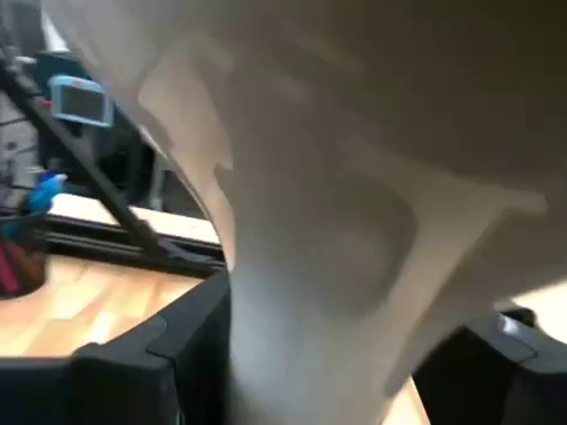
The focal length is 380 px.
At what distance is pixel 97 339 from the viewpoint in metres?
0.369

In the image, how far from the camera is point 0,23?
388 millimetres

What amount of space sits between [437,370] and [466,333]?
0.014 m

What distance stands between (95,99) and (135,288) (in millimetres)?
1602

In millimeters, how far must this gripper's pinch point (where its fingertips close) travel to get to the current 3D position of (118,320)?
356

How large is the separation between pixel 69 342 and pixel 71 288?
0.272 feet

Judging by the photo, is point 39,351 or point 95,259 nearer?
point 39,351

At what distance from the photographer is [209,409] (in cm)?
7.4

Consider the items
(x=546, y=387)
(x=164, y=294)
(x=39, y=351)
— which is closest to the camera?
(x=546, y=387)

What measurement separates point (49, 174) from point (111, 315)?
0.162m

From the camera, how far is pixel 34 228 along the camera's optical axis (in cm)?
38.5

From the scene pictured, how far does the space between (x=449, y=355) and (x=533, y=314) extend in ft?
2.008

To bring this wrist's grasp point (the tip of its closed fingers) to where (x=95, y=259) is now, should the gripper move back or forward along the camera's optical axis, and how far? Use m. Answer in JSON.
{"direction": "forward", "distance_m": 0.368}

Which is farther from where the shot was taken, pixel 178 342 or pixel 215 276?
pixel 215 276

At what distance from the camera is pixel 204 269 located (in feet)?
1.628

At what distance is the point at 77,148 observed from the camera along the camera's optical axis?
431 millimetres

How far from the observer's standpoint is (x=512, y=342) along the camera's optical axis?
64mm

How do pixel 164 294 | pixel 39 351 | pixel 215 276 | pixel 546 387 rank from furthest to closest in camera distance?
pixel 164 294
pixel 39 351
pixel 215 276
pixel 546 387

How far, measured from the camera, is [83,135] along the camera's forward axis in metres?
1.891

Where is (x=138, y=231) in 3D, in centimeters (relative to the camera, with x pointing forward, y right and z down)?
(47.6, -18.1, 2.4)

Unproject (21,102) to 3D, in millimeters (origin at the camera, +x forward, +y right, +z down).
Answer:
(402, -278, -117)

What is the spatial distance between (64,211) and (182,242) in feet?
0.617

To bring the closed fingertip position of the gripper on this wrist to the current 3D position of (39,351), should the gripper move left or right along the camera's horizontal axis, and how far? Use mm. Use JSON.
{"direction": "left", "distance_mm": 231}

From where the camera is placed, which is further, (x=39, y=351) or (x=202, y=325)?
(x=39, y=351)

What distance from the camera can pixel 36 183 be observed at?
38.9 cm

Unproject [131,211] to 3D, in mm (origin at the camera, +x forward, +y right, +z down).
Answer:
(471, -188, -1)

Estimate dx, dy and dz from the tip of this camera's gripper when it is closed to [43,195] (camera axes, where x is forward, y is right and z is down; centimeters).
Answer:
(27.3, -25.3, -3.6)
